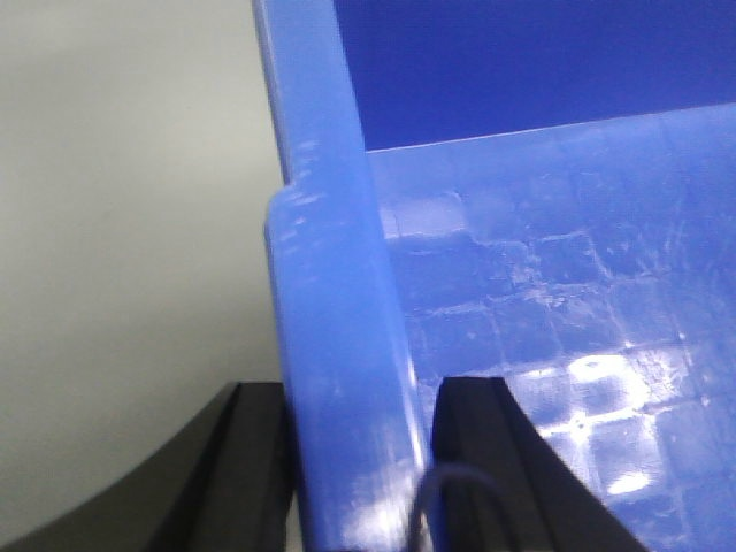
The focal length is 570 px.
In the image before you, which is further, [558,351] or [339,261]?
[558,351]

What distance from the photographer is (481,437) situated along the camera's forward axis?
8.3 cm

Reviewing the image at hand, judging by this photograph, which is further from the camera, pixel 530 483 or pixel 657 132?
pixel 657 132

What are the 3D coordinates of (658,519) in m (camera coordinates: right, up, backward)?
(0.133, -0.117, -0.250)

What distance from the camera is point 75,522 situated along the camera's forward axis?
6.6 cm

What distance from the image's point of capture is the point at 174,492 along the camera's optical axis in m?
0.071

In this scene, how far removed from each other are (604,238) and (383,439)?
0.247 meters

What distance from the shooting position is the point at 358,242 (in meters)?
0.091

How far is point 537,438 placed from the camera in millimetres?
85

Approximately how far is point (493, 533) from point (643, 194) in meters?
0.281

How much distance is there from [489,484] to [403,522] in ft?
0.043

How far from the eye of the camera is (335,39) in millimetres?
108

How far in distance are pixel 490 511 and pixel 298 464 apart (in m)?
0.029

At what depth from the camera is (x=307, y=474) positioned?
82 mm

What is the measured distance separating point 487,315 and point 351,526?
8.17 inches

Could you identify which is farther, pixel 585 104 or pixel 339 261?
pixel 585 104

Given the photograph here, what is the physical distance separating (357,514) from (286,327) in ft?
0.092

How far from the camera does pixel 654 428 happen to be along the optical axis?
26.4 cm

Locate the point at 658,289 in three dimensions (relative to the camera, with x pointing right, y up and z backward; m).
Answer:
(0.153, -0.019, -0.288)

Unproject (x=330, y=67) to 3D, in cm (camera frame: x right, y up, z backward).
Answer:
(-0.5, 3.4, -10.4)

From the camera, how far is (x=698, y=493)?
25.3 centimetres
